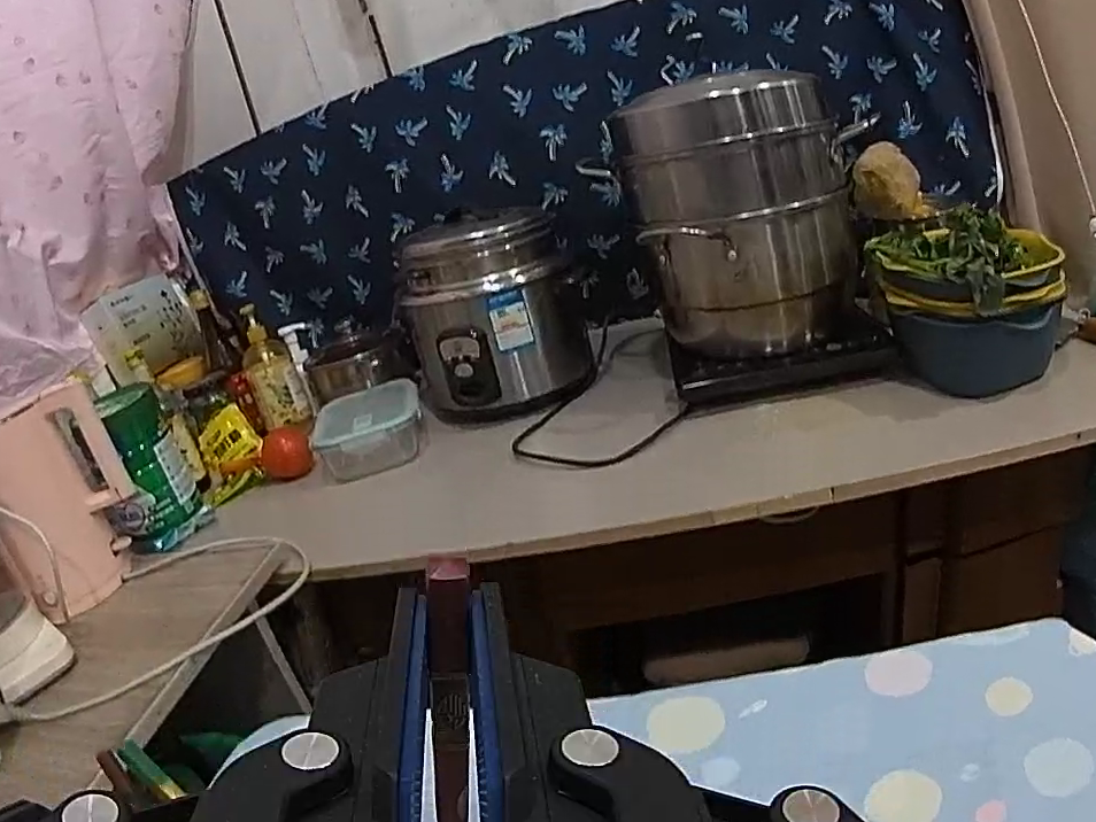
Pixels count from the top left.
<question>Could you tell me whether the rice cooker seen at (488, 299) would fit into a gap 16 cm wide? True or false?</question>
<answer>False.</answer>
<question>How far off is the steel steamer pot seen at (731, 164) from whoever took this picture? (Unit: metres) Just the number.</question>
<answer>0.685</answer>
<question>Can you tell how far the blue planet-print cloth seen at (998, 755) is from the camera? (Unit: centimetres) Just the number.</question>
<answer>29.3</answer>
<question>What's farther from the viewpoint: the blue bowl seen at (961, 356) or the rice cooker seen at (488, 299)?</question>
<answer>rice cooker</answer>
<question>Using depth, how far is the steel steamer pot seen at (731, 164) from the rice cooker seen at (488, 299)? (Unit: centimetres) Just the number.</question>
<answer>35.0</answer>
